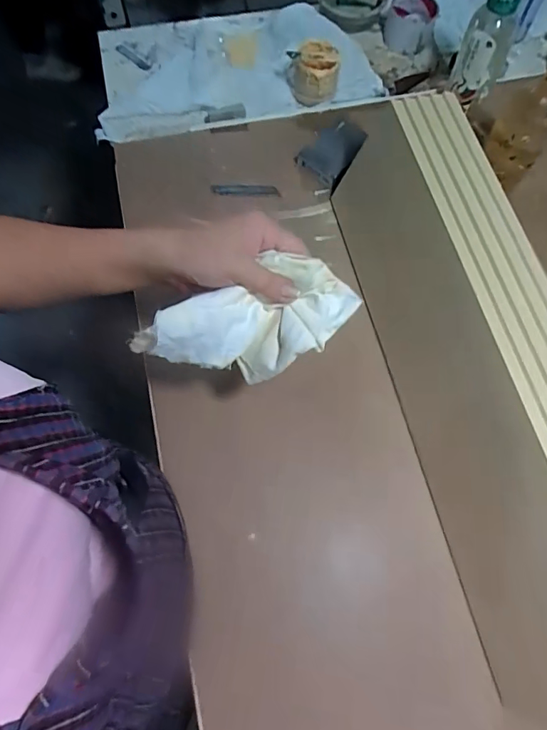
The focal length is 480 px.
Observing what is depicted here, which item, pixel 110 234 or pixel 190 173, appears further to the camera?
pixel 190 173

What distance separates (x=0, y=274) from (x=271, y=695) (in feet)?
1.609

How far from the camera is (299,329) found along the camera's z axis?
41.7 cm

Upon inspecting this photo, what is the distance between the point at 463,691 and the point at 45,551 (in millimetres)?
429

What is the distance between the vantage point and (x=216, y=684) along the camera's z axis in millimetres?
500

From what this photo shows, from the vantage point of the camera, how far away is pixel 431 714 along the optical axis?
1.527ft

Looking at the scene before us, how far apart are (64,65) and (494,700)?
8.932 ft

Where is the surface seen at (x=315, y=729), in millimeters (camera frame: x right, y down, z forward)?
(42, 363, 476)

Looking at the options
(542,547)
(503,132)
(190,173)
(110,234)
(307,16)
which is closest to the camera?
(110,234)

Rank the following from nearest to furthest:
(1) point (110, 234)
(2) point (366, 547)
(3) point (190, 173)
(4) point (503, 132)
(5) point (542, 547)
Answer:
1. (1) point (110, 234)
2. (5) point (542, 547)
3. (2) point (366, 547)
4. (4) point (503, 132)
5. (3) point (190, 173)

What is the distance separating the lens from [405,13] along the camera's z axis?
81.5cm

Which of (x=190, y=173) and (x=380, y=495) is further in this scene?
(x=190, y=173)

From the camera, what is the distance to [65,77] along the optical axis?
220.3 cm

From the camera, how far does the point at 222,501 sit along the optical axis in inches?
21.22

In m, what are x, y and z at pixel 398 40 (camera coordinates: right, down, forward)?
(0.221, -0.571, 0.842)

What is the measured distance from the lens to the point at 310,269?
16.08 inches

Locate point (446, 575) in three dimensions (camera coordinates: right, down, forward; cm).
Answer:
(17.8, 21.7, 49.2)

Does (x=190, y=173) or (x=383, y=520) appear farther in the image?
(x=190, y=173)

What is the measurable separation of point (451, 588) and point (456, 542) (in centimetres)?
4.7

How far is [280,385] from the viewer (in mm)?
539

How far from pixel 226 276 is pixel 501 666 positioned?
45.2cm

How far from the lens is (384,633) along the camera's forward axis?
498 millimetres

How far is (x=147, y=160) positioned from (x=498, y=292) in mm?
569
